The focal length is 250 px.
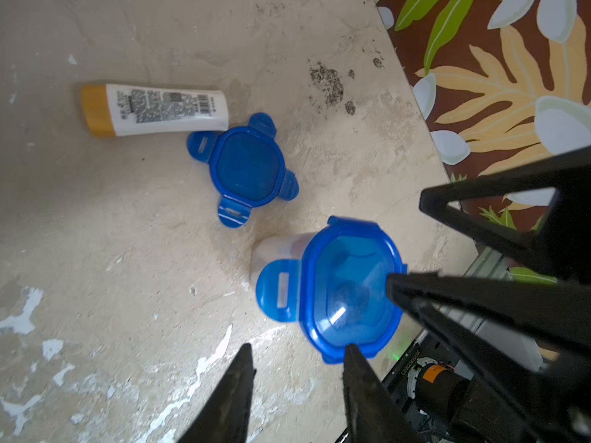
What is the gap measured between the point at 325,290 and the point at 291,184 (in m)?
0.174

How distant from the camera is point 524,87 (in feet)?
1.140

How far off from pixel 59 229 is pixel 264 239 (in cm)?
18.0

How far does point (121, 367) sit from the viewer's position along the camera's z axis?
22.7 centimetres

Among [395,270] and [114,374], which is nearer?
[395,270]

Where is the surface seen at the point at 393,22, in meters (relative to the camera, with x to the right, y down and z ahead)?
(0.179, -0.337, 0.443)

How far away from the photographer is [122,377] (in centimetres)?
22.7

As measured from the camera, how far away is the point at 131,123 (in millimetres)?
221

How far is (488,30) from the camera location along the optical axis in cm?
34.9

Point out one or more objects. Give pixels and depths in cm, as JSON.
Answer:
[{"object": "white gold-capped bottle", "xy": [153, 109], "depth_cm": 22.6}, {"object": "loose blue lid", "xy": [245, 169], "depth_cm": 27.8}, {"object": "blue clip lid", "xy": [349, 283], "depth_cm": 15.7}]

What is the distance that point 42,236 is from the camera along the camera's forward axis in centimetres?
20.9

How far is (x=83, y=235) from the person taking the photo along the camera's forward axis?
22.1cm

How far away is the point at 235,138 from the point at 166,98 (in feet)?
0.238

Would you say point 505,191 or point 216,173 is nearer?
point 505,191

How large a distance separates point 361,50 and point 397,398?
47.5 cm

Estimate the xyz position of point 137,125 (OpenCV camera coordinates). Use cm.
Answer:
(-14.1, -8.0, 22.3)

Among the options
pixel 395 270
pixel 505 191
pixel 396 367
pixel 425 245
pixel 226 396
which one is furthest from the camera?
pixel 425 245

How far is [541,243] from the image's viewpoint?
0.130 metres
